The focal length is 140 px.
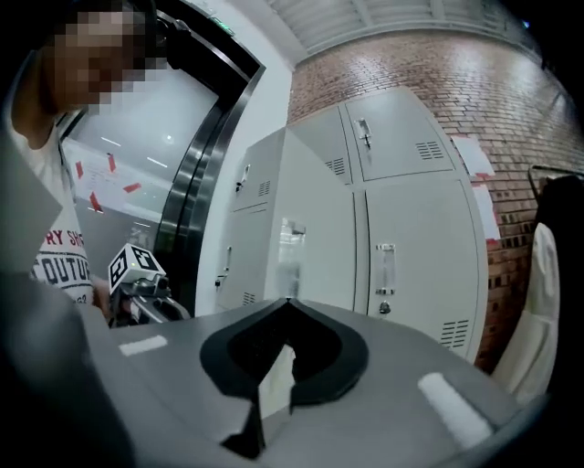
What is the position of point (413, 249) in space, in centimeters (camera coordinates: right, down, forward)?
(25.8, 3.7, 23.6)

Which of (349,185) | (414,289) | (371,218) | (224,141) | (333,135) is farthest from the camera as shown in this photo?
(224,141)

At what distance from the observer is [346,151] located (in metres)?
0.397

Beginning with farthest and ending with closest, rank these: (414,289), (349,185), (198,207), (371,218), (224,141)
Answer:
(224,141)
(198,207)
(349,185)
(371,218)
(414,289)

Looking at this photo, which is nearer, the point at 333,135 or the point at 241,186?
the point at 333,135

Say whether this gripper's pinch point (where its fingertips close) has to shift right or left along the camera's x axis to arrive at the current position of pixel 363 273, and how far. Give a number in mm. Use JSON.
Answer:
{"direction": "right", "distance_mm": 171}

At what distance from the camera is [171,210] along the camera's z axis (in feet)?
1.956

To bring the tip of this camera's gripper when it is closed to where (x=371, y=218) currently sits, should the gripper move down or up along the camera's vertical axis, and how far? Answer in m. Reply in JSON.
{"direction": "up", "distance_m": 0.086}

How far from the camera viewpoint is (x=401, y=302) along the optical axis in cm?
22.2

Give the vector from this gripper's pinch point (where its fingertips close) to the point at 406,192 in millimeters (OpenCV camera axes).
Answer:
(282, -150, 163)

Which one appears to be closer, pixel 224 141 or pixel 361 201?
pixel 361 201

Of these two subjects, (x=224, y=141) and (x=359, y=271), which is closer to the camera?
(x=359, y=271)

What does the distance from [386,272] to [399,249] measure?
57 mm

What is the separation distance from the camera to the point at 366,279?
0.283m

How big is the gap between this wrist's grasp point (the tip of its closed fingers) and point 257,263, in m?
0.394

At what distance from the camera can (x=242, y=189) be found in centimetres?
66.5

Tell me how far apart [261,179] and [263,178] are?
0.011 m

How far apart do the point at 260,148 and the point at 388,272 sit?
800mm

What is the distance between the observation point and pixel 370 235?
0.293 metres

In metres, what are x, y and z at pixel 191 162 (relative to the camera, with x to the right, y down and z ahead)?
(-0.619, -0.430, 0.679)

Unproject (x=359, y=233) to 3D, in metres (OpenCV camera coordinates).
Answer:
(0.166, 0.002, 0.319)

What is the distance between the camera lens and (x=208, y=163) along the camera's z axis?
58.4cm

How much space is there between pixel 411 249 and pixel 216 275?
746 mm

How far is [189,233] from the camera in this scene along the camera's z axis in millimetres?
514

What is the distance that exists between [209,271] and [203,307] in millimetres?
172

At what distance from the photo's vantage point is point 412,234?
0.244 m

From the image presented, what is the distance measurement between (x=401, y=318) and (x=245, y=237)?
0.561 metres
